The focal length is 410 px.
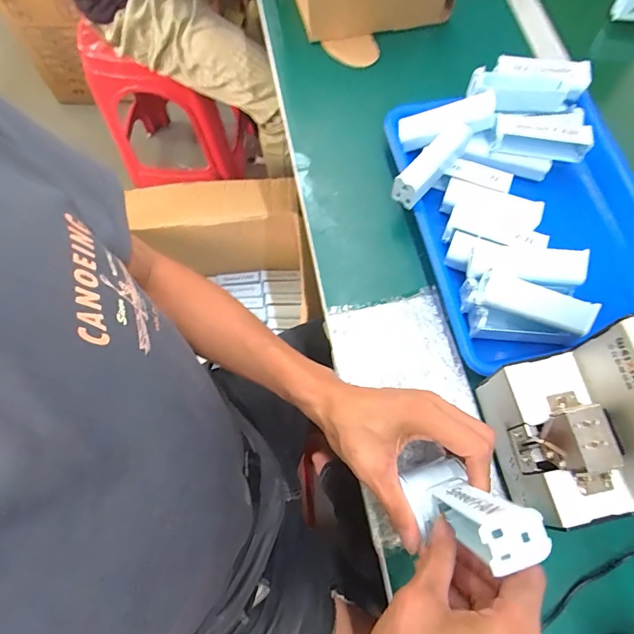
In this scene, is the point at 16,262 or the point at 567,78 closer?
the point at 16,262

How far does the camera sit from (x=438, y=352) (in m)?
0.396

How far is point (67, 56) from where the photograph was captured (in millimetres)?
1386

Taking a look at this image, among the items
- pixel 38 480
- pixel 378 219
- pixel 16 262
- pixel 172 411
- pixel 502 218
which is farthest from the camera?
pixel 378 219

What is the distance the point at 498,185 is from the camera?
44.2cm

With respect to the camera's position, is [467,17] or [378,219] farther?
[467,17]

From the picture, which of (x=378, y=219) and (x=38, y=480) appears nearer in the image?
(x=38, y=480)

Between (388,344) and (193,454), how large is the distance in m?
0.209

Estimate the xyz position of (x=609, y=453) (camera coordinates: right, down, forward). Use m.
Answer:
(0.198, 0.092, 0.253)

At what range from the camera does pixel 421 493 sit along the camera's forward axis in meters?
0.289

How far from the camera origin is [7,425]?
0.167 metres

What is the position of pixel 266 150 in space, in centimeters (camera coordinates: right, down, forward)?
(-11.6, -39.0, 103.2)

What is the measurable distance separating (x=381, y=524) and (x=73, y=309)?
0.923 ft

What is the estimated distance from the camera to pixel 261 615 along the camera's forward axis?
1.519ft

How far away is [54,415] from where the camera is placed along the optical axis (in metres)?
0.185

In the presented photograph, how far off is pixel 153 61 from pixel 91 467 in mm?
980

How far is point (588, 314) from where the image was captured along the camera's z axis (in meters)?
0.347

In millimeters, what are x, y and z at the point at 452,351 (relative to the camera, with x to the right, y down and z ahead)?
(137, 36, 396)

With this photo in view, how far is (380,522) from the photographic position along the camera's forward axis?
0.334 m

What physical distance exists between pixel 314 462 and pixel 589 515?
2.300ft

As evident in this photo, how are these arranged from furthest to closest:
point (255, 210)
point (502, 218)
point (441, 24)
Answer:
point (255, 210)
point (441, 24)
point (502, 218)

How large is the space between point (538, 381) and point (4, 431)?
0.324m

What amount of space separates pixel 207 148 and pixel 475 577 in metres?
1.220
